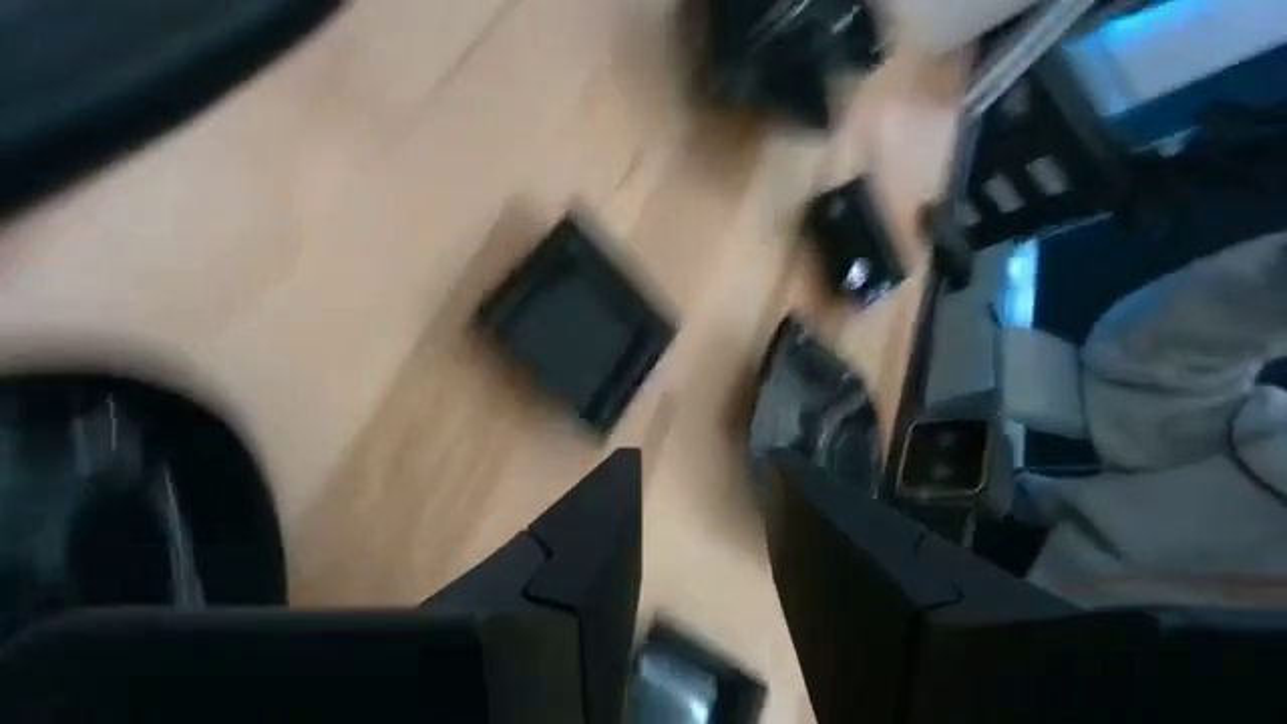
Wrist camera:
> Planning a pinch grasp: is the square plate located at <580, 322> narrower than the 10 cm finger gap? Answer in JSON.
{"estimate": true}
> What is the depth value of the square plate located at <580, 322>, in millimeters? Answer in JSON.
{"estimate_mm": 231}
